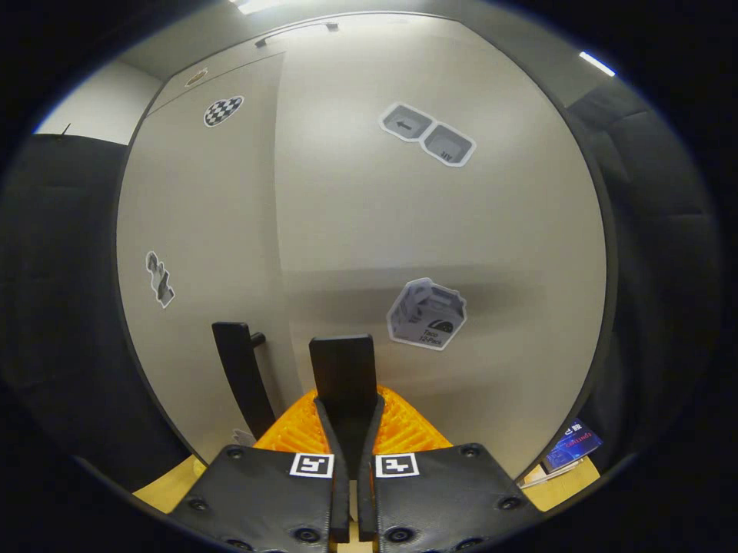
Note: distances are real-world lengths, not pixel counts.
Between pixel (157, 385) and pixel (302, 300), the distance is 26.4 centimetres.
Between pixel (350, 157) and pixel (158, 354), the distance is 29.0 centimetres.
Between pixel (430, 286) and pixel (514, 376), the distance is 10.9 centimetres.
The camera depth at pixel (350, 157) is 14.3 centimetres.
The distance from the camera to pixel (157, 385) is 19.3 centimetres.
Of the two, pixel (158, 354) and pixel (430, 286), the farther is pixel (158, 354).
